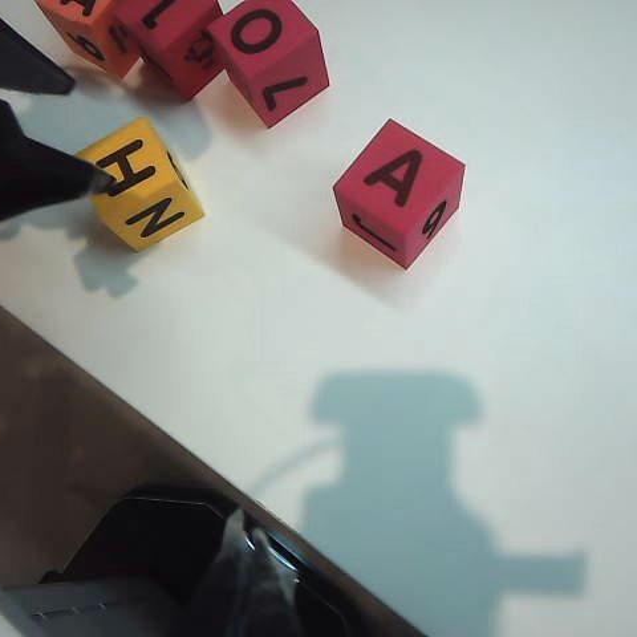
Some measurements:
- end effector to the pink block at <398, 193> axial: 24 cm
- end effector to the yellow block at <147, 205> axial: 27 cm
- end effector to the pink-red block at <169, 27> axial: 35 cm
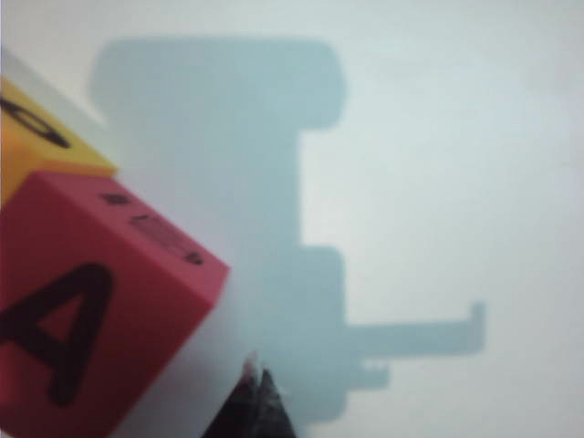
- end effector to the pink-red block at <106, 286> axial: 1 cm
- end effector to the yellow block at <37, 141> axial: 3 cm
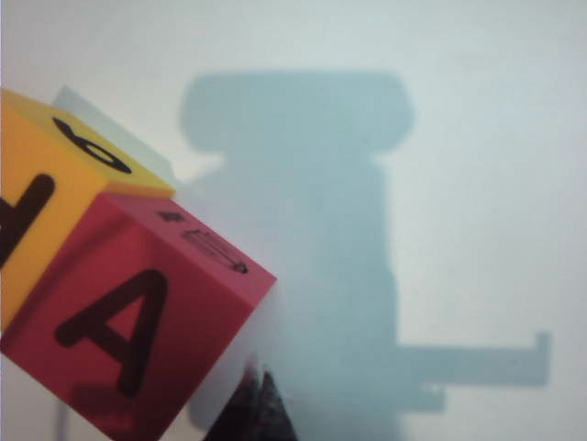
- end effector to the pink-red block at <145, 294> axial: 2 cm
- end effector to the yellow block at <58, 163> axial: 4 cm
